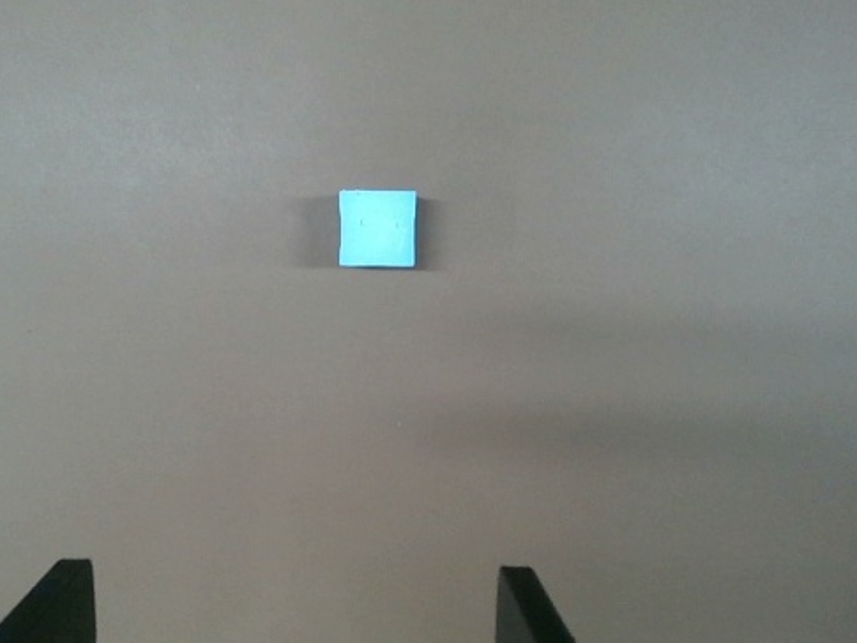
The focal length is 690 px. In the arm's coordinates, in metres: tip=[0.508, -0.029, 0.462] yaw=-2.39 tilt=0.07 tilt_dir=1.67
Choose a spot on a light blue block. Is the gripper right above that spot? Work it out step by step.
Light blue block: pixel (379, 219)
Spot straight below the gripper: (350, 342)
Gap right in the picture: about 0.027 m
Gap up in the picture: about 0.108 m
Picture right, in the arm's axes = (cos(yaw), sin(yaw)) = (cos(-2.39), sin(-2.39)) = (-0.731, -0.683)
Picture up, in the arm's axes = (-sin(yaw), cos(yaw)) = (0.683, -0.731)
Move = gap right * picture right + gap up * picture up = 0.027 * (-0.731, -0.683) + 0.108 * (0.683, -0.731) = (0.054, -0.097) m
Target = tip + move = (0.508, -0.029) + (0.054, -0.097) = (0.562, -0.126) m
Length of the move = sqrt(0.054^2 + (-0.097)^2) = 0.111 m
Lined up (within 0.02 m)? 0.111 >= 0.02, so no
